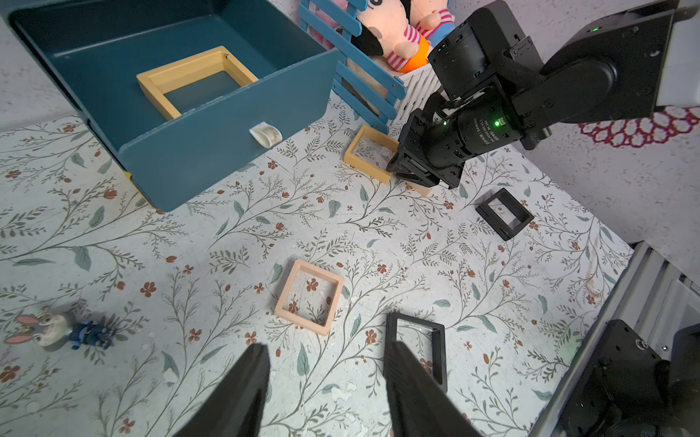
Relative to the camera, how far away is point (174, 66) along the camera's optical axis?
22.8 cm

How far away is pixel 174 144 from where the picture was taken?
0.15m

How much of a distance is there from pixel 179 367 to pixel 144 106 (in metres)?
0.25

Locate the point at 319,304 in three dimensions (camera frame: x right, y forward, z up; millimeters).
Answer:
(-17, 320, -108)

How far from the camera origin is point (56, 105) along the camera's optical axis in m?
0.40

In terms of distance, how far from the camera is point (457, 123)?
0.29 metres

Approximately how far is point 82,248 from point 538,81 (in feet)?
1.69

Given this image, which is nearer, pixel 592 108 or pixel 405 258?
pixel 592 108

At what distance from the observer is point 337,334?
1.007ft

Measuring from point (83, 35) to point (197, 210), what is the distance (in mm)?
196

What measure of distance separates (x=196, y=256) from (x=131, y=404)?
5.86 inches

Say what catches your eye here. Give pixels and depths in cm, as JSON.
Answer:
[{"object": "small rabbit figurine", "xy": [53, 329], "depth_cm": 23.5}]

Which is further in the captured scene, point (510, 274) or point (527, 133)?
point (510, 274)

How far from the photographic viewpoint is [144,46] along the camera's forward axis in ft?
0.81

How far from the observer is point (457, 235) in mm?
416

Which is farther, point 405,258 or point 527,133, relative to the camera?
point 405,258

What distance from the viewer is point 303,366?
283 millimetres

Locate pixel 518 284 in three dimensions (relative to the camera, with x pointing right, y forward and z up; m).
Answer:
(0.299, 0.392, -0.103)
